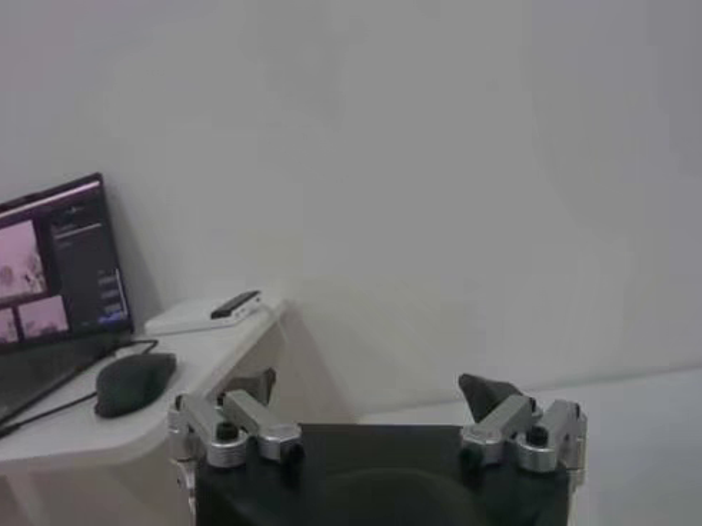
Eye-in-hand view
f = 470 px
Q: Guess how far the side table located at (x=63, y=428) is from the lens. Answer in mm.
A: ~442 mm
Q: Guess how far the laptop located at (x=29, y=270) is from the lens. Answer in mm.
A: ~756 mm
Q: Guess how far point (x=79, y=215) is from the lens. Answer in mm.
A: ~719 mm
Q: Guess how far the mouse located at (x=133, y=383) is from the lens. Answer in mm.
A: ~441 mm
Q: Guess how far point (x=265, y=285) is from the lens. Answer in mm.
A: ~695 mm
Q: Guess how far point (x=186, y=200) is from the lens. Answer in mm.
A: ~691 mm
